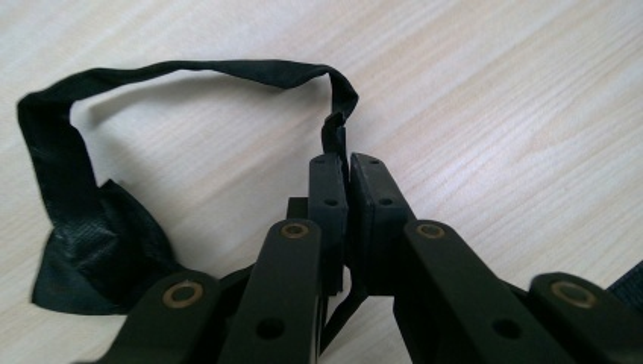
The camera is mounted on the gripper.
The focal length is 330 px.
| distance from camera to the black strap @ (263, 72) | 12.7cm |
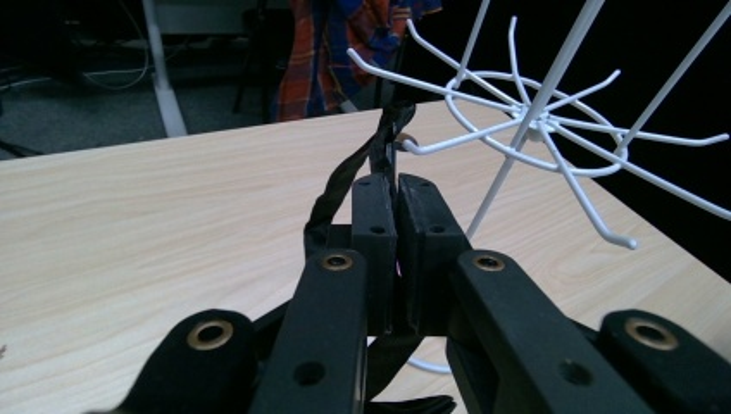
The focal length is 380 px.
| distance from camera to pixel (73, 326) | 27.8cm |
